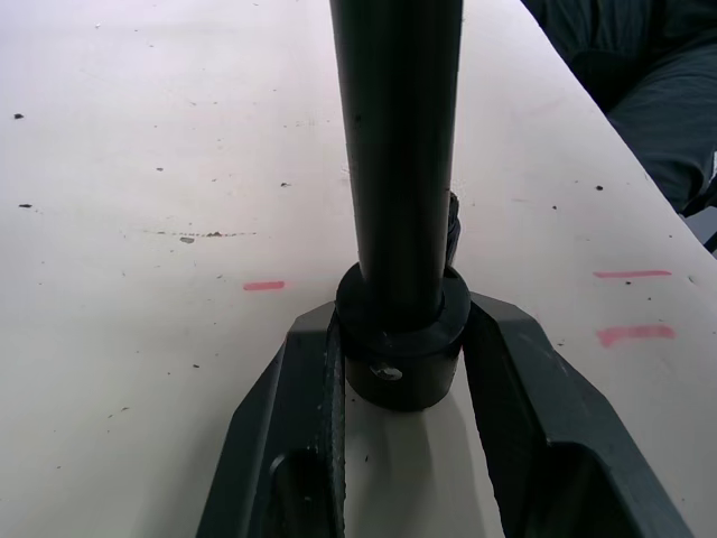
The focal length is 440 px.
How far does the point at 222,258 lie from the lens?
126mm

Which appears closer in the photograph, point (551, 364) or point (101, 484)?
point (551, 364)

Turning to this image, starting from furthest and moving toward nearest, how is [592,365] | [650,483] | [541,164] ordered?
[541,164]
[592,365]
[650,483]

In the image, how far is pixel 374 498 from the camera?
8.7cm

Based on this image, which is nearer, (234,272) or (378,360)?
(378,360)

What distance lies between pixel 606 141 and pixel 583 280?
7.7 centimetres

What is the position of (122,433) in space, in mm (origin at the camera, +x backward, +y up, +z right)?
(-95, -35, -50)

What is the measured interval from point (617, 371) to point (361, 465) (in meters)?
0.07

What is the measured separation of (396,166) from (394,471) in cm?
6.3

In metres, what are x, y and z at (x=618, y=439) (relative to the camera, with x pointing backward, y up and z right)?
(-0.059, -0.023, 0.035)

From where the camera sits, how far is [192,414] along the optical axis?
9.7 cm

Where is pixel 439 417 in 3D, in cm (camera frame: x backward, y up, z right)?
(-9.8, -3.2, 1.8)

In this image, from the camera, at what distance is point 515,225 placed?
13.8 centimetres

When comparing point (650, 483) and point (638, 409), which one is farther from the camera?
point (638, 409)

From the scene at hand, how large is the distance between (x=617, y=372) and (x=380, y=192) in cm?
8.1

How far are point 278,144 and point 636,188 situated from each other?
127 mm

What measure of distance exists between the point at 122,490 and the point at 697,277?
0.15 metres

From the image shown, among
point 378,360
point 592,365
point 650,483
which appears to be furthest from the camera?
point 592,365

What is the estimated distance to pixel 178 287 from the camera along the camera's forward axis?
12.0 cm

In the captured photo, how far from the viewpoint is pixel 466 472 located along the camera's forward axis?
9.0cm

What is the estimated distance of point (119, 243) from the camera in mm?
130

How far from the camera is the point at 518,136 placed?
0.17 meters

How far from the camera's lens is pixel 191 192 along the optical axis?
14.5 centimetres
